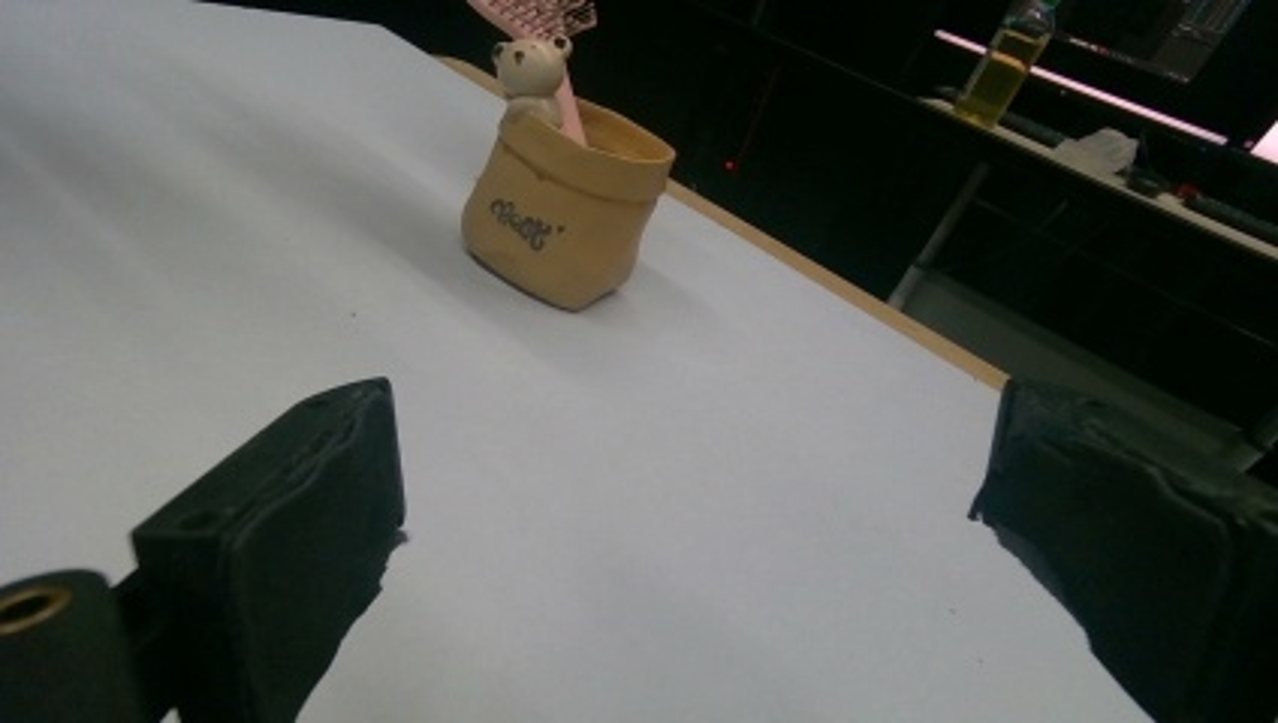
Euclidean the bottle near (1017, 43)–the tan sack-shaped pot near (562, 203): 113 cm
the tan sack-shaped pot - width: 7 cm
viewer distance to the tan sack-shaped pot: 28 cm
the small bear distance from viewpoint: 26 cm
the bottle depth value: 107 cm
